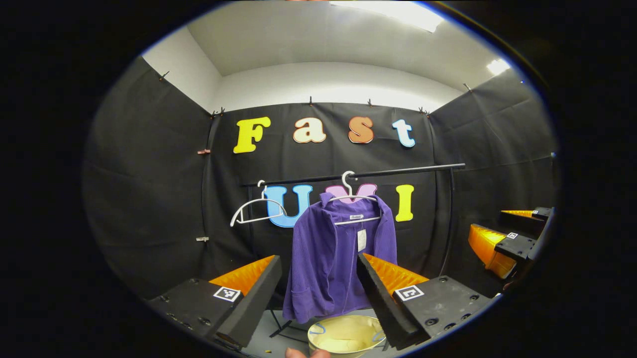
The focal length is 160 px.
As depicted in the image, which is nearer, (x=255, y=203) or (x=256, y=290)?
(x=256, y=290)

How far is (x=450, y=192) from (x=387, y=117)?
0.861 metres

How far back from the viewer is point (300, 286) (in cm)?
43.0

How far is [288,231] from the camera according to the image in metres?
1.008

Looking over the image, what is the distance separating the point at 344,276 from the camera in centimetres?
51.5

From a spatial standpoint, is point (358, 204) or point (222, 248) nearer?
point (358, 204)

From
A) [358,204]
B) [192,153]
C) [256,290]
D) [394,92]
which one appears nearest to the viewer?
[256,290]

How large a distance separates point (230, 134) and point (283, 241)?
1.013 metres

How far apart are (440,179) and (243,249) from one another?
5.461 feet

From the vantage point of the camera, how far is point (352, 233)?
1.759 ft

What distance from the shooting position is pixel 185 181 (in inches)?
32.19

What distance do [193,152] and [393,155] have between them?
4.925 ft

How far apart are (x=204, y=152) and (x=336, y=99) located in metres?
1.211

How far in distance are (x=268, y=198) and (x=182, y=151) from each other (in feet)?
2.446

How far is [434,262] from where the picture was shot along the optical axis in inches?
34.44

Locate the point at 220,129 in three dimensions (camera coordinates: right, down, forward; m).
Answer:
(-0.810, -0.492, 1.083)

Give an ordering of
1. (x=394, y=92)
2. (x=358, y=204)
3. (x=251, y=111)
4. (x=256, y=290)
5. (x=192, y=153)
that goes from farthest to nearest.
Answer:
(x=394, y=92) > (x=251, y=111) > (x=192, y=153) > (x=358, y=204) > (x=256, y=290)

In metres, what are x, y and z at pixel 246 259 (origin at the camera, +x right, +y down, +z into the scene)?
(-0.537, 0.676, 0.986)

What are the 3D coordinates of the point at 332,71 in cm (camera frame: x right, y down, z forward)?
(18.4, -154.5, 152.6)

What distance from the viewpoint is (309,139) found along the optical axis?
110.3 centimetres

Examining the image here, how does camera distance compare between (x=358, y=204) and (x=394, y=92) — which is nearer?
(x=358, y=204)

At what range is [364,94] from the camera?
1427mm

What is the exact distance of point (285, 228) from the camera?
1010mm
